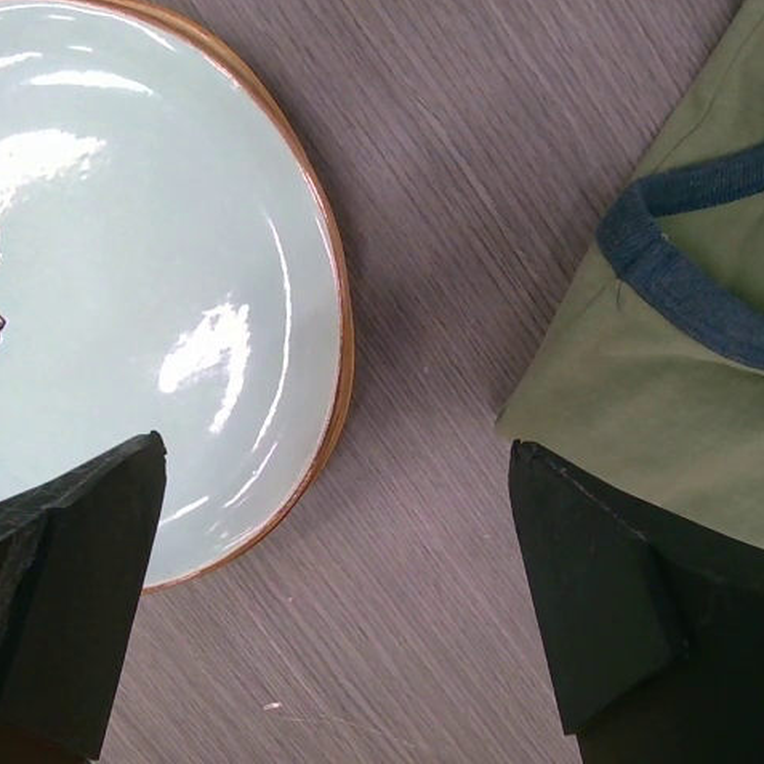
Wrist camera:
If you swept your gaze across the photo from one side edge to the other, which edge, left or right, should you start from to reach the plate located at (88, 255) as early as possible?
Left
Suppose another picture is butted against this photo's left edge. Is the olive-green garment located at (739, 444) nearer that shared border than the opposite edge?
No
